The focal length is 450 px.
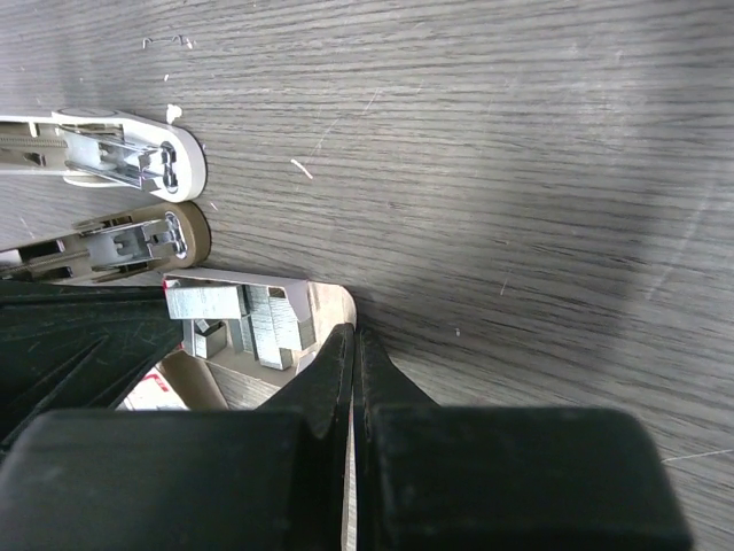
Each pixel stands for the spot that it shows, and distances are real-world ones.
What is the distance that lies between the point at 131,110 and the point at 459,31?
0.468ft

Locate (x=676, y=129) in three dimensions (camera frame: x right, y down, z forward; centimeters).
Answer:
(6.3, -3.0, 8.9)

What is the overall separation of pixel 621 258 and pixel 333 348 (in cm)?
7.2

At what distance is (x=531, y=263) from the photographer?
0.113 m

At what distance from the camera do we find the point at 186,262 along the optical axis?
7.07 inches

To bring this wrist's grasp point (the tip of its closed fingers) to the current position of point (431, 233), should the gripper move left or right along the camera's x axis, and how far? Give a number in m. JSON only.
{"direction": "right", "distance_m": 0.022}

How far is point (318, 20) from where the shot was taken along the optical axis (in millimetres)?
124

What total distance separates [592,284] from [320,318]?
8.6cm

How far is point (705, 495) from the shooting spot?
107mm

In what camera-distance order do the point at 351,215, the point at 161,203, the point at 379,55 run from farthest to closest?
the point at 161,203
the point at 351,215
the point at 379,55

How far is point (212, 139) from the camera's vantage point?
0.163 metres

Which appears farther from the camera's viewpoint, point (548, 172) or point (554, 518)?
point (548, 172)

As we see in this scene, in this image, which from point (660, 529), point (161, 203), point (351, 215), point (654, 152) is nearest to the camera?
point (660, 529)

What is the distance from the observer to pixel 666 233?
0.312ft

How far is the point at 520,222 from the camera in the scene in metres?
0.111

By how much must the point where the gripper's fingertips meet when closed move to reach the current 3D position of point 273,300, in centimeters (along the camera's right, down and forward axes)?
(-2.8, -1.1, 0.7)

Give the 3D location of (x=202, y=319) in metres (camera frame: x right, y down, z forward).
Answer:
(-0.063, 0.016, 0.180)

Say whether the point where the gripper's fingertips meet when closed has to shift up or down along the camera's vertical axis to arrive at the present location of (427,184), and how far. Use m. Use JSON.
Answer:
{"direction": "up", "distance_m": 0.044}

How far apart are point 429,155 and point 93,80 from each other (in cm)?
16.1

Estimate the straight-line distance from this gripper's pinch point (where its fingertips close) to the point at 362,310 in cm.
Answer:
0.9

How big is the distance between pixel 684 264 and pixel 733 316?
0.014m

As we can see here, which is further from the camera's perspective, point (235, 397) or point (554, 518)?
point (235, 397)

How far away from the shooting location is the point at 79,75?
0.646 ft

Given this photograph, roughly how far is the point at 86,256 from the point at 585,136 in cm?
19.8

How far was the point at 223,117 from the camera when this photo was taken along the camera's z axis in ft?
0.513

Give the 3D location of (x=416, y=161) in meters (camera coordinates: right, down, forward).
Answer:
(0.015, -0.032, 0.122)

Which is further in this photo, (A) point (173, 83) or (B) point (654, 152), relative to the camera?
(A) point (173, 83)
